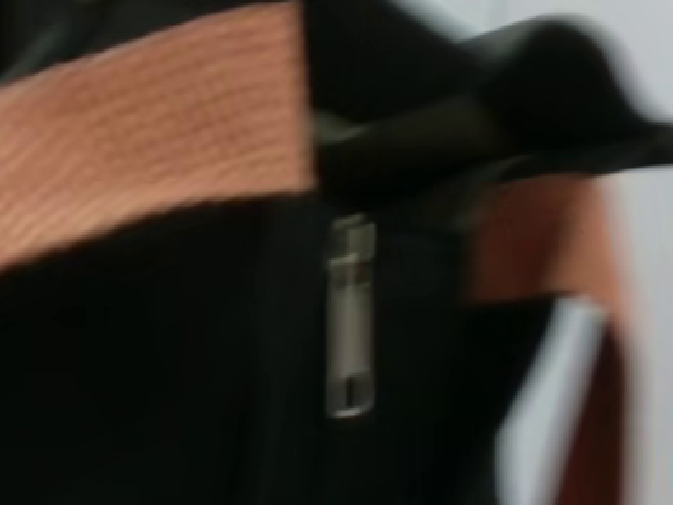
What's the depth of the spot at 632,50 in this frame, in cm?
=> About 56.3 cm
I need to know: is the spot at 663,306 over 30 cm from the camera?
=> Yep
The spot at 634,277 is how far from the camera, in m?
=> About 0.545 m
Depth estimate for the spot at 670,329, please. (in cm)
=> About 52.6 cm
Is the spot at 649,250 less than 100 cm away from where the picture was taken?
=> Yep
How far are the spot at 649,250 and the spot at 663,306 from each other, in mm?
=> About 31 mm
